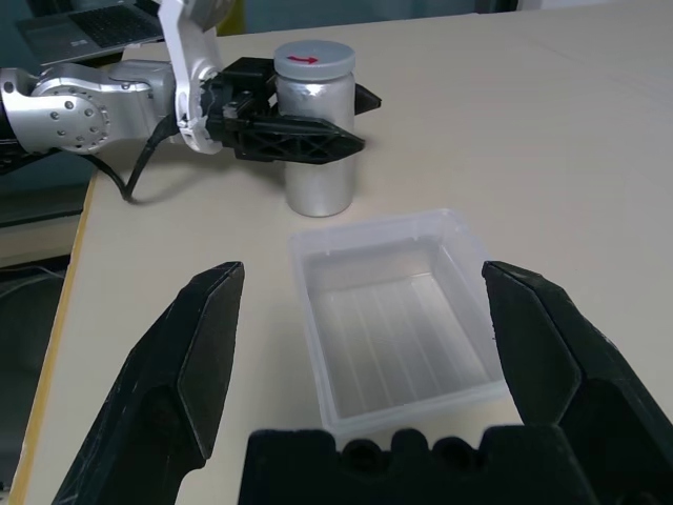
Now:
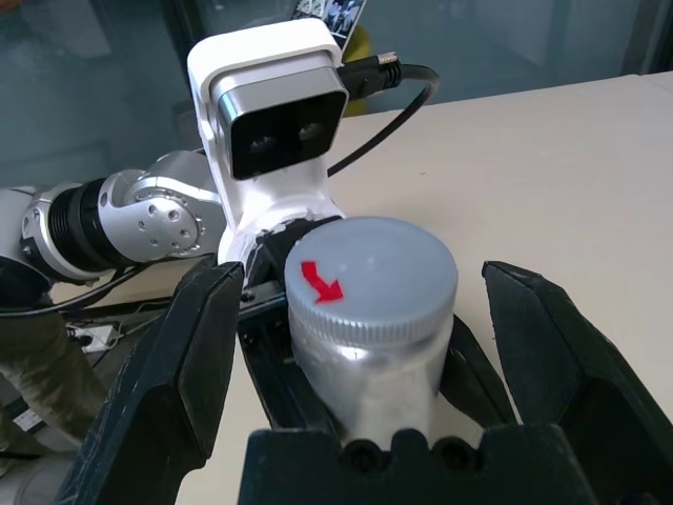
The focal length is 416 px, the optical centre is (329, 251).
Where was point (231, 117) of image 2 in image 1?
out of view
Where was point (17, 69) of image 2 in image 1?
out of view
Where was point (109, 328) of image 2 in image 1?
out of view
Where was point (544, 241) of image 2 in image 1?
[412, 126]
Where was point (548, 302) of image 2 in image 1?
on the gripper
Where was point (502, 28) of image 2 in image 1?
out of view
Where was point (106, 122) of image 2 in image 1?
out of view
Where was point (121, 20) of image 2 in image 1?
out of view
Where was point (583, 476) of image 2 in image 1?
on the gripper
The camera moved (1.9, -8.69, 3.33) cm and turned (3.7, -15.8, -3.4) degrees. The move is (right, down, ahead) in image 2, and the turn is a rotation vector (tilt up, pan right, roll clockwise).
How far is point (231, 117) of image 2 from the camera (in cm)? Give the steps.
Match in image 1: out of view, so can't triangulate
Depth ≈ 13.9 cm
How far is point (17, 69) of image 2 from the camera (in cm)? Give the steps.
Match in image 1: out of view, so can't triangulate
Depth ≈ 116.4 cm
